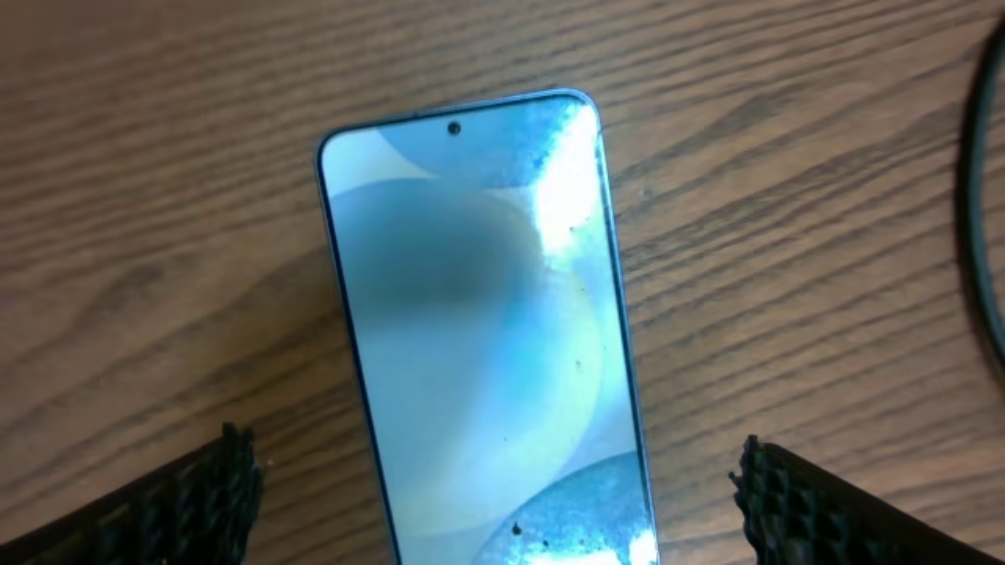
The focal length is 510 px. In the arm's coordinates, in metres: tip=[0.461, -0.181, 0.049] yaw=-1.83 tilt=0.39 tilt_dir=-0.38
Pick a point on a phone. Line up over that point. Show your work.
Phone: at (465, 195)
Spot straight below the gripper: (491, 394)
Offset right in the picture ≈ -0.007 m
Offset up in the picture ≈ 0.054 m
Picture right, in the arm's axes = (cos(yaw), sin(yaw)) = (cos(-1.83), sin(-1.83)) = (-0.256, -0.967)
Picture up, in the arm's axes = (-sin(yaw), cos(yaw)) = (0.967, -0.256)
Move = offset right × picture right + offset up × picture up = -0.007 × (-0.256, -0.967) + 0.054 × (0.967, -0.256) = (0.054, -0.007) m
Goal = tip + move = (0.461, -0.181) + (0.054, -0.007) = (0.515, -0.188) m
Distance to move = √(0.054² + (-0.007)²) = 0.054 m
Already lined up (within 0.02 m)? 0.054 ≥ 0.02, so no
